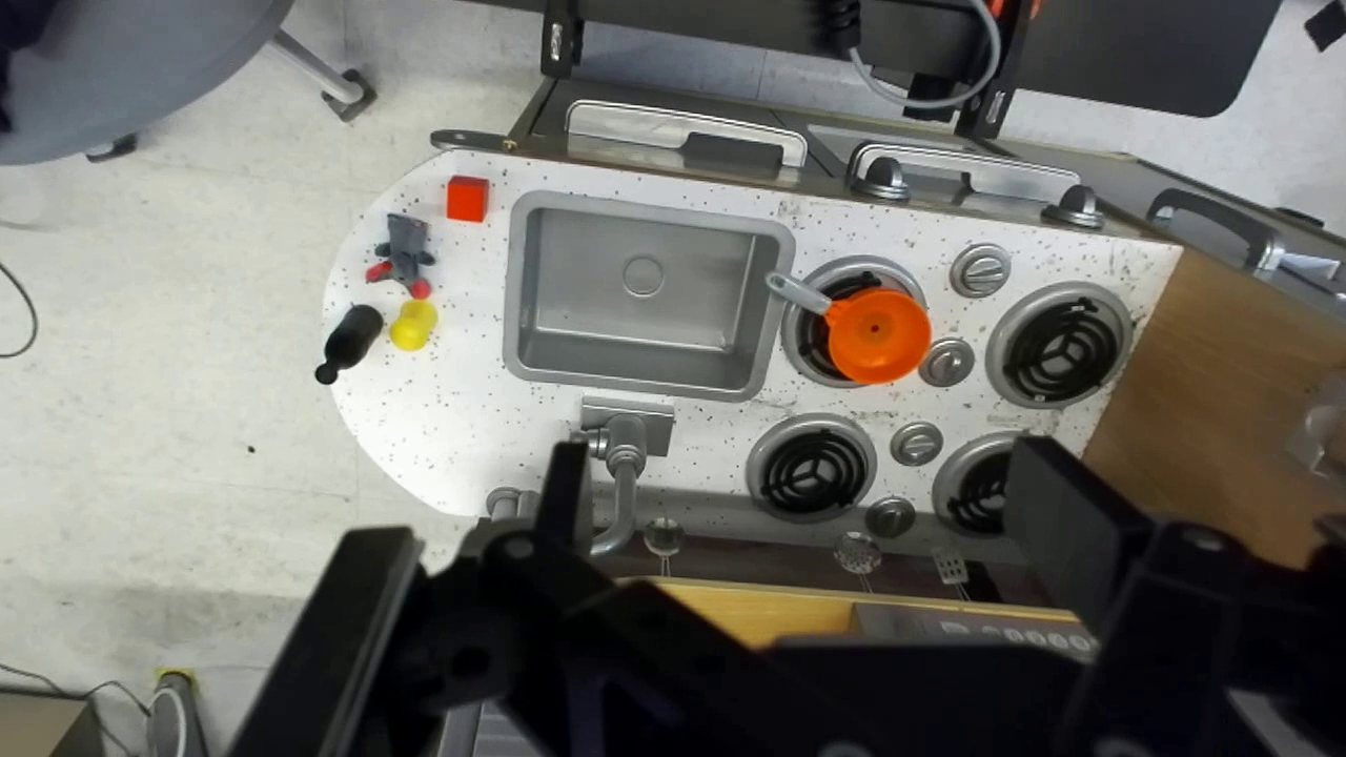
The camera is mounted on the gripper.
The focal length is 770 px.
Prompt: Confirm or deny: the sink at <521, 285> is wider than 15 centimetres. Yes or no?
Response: yes

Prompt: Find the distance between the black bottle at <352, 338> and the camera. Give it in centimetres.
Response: 69.7 centimetres

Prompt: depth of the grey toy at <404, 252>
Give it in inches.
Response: 26.9 inches

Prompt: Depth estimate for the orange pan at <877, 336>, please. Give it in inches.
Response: 27.5 inches

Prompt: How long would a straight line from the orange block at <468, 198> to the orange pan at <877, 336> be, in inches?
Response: 14.9 inches

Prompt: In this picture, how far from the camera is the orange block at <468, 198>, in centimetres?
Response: 64.7 centimetres

